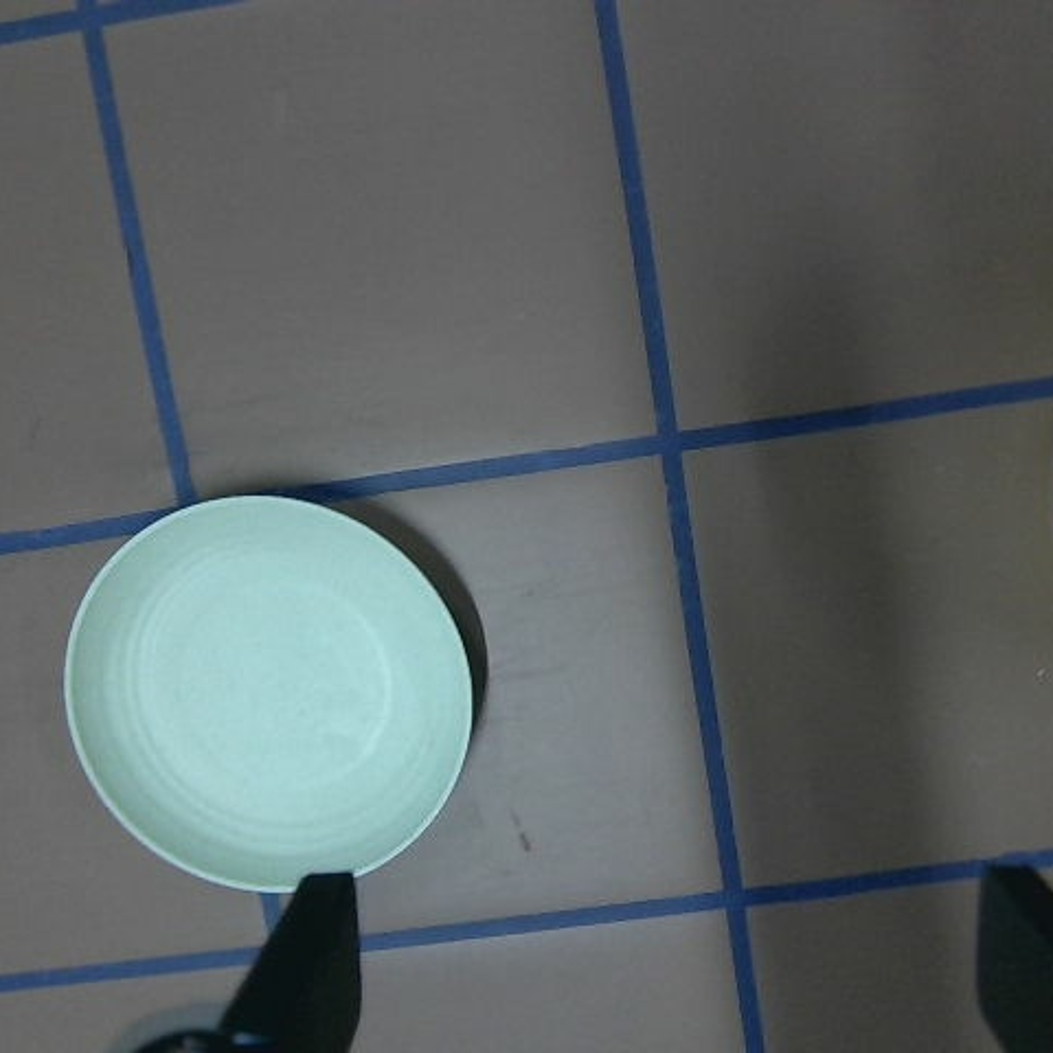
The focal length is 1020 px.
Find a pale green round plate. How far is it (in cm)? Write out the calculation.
Location: (266, 674)
Edge pixels: (66, 694), (470, 694)
Size in pixels = 470 - 66 = 404 px
Physical size ~ 19.9 cm
Distance = focal length * physical size / size in pixels = 1020 * 19.9 / 404 = 50.2 cm
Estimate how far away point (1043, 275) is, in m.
0.483
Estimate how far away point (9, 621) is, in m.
0.526
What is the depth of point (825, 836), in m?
0.524
